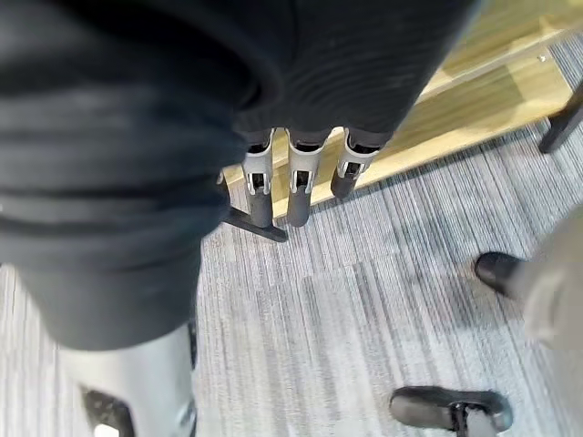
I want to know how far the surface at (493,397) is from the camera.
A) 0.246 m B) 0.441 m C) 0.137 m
B
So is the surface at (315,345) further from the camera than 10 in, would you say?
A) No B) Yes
B
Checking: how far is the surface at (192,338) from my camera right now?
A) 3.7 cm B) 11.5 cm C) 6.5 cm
C
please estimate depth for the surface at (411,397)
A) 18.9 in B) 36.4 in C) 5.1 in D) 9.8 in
A
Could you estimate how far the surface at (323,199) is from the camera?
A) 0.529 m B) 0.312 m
A
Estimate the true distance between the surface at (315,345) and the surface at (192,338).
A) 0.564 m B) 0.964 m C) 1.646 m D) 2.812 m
A
